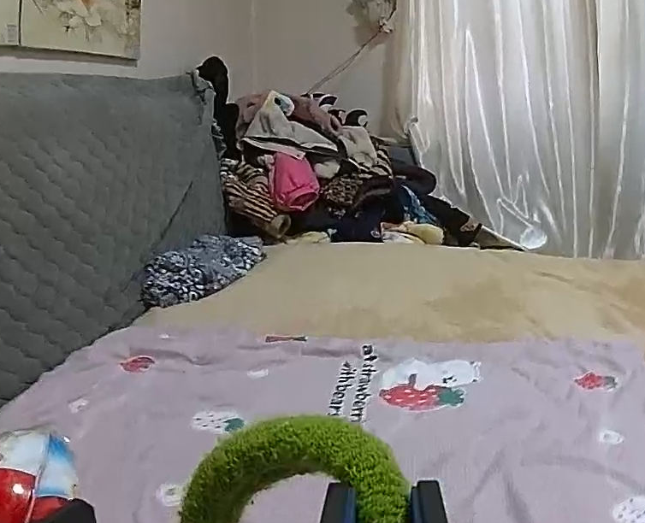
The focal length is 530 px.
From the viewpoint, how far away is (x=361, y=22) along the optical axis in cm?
251.1

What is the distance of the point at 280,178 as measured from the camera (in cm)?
176.0

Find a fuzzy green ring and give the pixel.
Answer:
[298, 509]

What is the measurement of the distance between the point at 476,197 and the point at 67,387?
2023 millimetres

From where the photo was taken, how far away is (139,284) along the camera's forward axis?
125.4 centimetres

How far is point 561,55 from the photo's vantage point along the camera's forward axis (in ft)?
7.223

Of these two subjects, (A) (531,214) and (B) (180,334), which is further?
(A) (531,214)

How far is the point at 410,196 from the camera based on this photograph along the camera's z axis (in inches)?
79.34

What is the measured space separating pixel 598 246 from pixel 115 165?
2.201 m

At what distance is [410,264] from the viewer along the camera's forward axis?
141.0cm

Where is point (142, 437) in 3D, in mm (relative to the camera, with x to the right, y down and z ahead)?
(-243, 221, 638)

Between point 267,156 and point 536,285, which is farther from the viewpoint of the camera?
point 267,156

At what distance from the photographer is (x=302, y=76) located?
2598 millimetres

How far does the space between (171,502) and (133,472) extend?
8.4 cm

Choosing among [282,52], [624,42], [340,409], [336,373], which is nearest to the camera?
[340,409]

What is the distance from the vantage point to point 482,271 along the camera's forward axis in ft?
4.317

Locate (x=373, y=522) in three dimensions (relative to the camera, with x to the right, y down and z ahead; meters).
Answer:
(0.010, 0.056, 0.103)

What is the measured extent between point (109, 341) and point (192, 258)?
453mm
